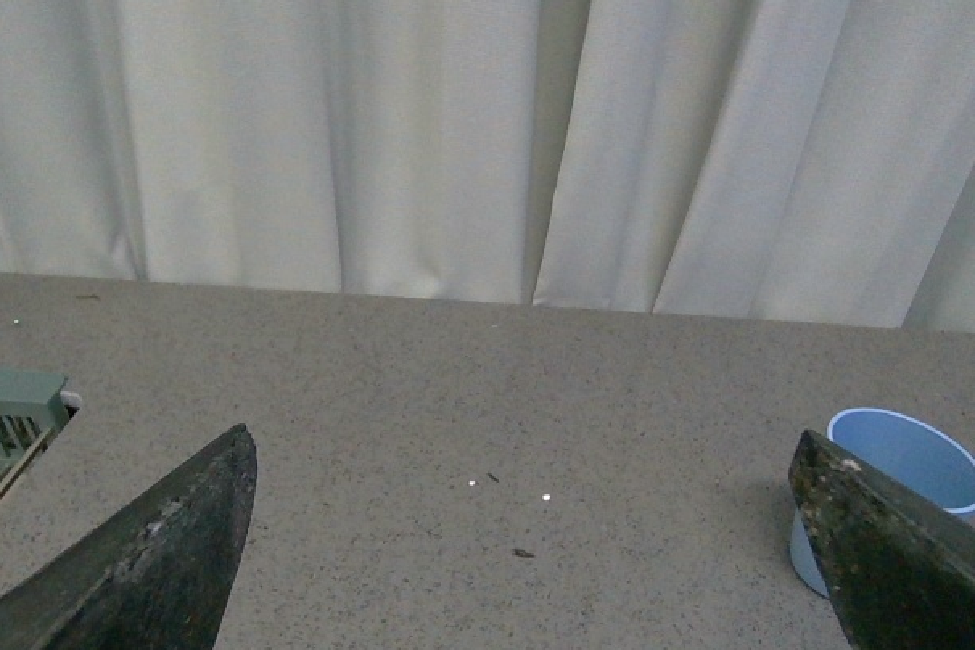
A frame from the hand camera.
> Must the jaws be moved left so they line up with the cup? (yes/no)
No
